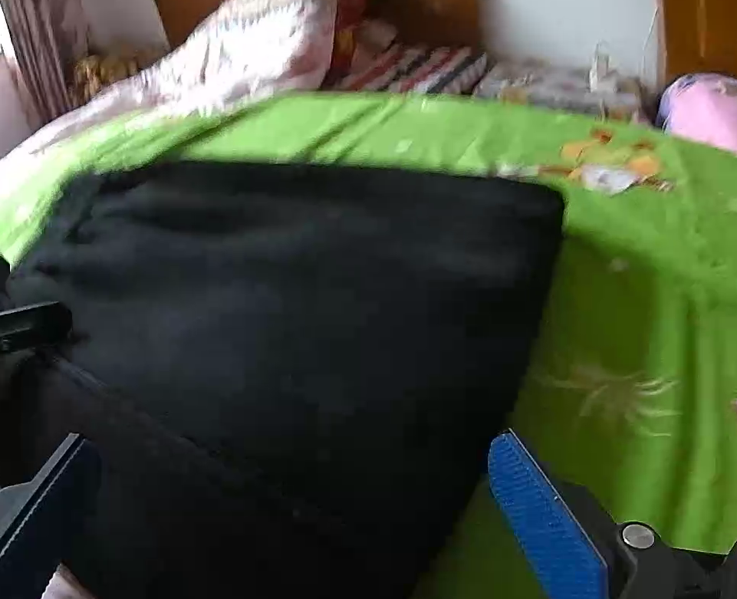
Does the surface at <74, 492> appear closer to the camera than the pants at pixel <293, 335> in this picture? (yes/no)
yes
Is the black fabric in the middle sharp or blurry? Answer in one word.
Blurry
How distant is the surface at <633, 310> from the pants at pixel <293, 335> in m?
0.191 meters
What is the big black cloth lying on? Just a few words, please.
On a green patterned sheet
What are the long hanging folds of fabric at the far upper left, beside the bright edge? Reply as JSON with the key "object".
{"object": "curtain"}
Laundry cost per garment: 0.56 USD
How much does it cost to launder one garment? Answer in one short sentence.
It costs 0.56 USD to launder one garment.
